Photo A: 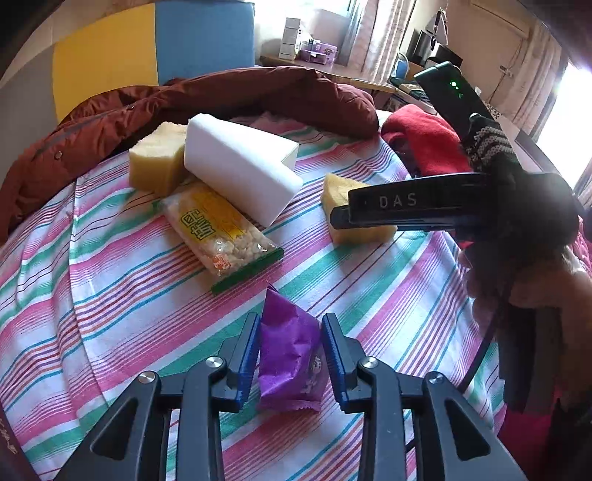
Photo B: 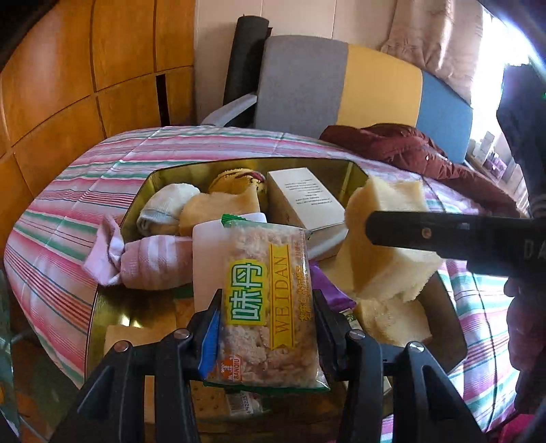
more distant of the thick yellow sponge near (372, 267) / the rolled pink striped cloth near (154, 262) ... the rolled pink striped cloth
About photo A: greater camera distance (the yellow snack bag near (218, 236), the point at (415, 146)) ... the point at (415, 146)
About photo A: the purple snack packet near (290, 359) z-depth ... 10 cm
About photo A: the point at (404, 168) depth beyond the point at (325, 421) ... 16 cm
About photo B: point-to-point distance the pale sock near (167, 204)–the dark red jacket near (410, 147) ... 45 cm
